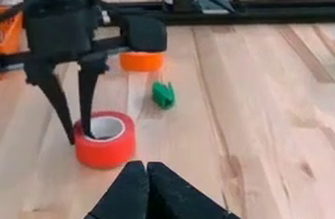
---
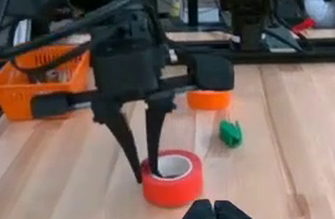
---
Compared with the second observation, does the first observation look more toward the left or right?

Right.

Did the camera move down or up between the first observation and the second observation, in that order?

Up.

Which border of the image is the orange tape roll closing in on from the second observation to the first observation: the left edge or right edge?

Left edge.

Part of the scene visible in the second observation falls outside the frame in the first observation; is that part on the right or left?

Left.

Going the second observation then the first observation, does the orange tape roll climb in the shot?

Yes.

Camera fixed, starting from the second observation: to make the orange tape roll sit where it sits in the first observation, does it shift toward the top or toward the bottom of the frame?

Toward the top.

